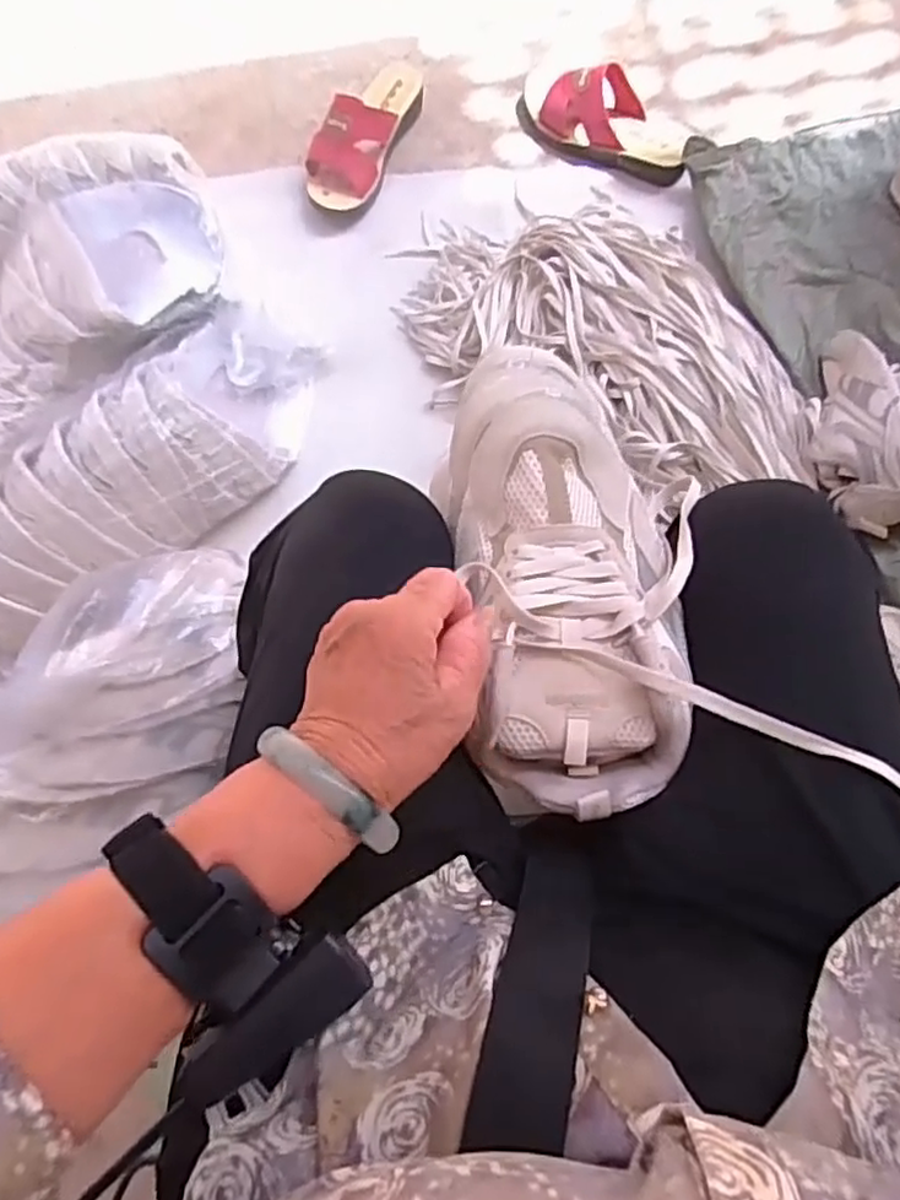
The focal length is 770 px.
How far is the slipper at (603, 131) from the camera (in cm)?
94.5
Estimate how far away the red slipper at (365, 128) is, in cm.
95.5
